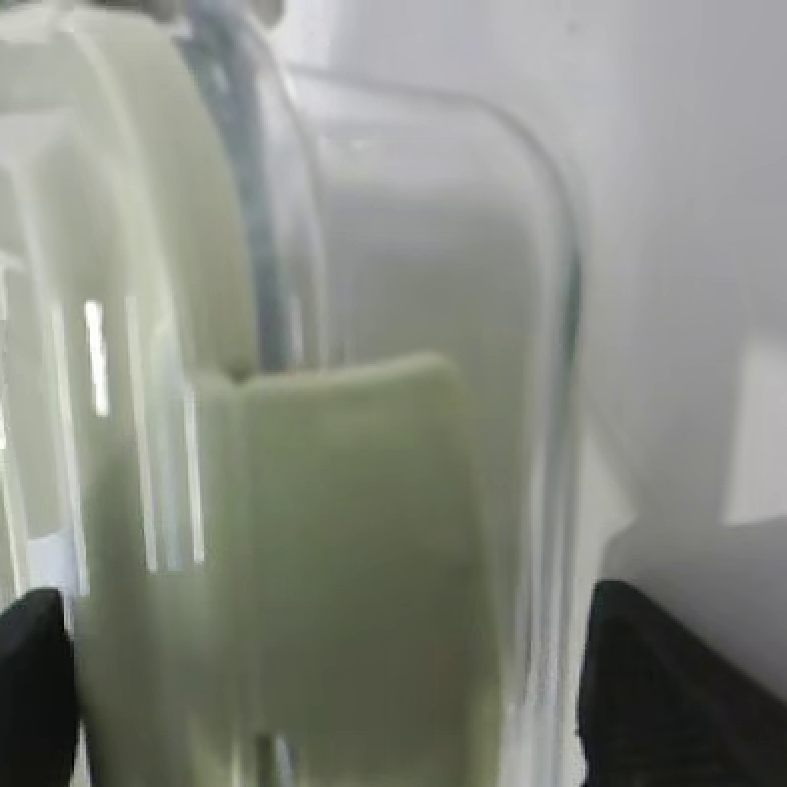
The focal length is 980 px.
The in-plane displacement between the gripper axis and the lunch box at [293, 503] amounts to 0.3 cm left and 3.5 cm up.
